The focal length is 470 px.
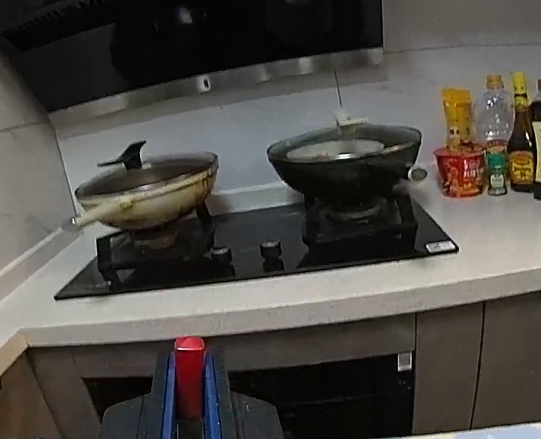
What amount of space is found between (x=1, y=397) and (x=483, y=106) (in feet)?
4.048

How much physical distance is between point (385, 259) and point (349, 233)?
0.402ft

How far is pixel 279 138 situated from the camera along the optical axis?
1.205 metres

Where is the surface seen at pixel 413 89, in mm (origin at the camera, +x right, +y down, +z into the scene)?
(380, -338, 1159)

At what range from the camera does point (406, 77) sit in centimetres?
115.1

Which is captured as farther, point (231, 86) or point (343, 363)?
point (231, 86)

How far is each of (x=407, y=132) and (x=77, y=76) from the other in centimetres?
79.1

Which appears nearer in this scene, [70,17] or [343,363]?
[343,363]

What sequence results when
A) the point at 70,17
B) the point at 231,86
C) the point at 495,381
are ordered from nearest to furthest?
the point at 495,381 → the point at 70,17 → the point at 231,86

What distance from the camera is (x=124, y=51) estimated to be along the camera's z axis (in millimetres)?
1039

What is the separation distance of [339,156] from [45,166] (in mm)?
785

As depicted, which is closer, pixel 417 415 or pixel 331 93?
pixel 417 415

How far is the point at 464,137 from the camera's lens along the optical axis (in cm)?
114.0

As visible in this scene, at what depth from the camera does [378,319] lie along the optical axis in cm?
70.5

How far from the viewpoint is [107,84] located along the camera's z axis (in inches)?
43.20

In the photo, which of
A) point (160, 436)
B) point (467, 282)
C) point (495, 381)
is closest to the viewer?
point (160, 436)

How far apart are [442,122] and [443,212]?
0.324 m

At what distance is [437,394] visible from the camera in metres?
0.749

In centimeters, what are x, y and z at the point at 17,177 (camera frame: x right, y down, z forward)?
(-60.2, -11.0, 101.3)

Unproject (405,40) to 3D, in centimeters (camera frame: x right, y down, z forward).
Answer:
(36.3, -46.2, 112.5)

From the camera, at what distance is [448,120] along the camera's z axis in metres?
1.148

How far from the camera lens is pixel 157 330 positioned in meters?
0.716

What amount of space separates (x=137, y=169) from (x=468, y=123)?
32.85 inches
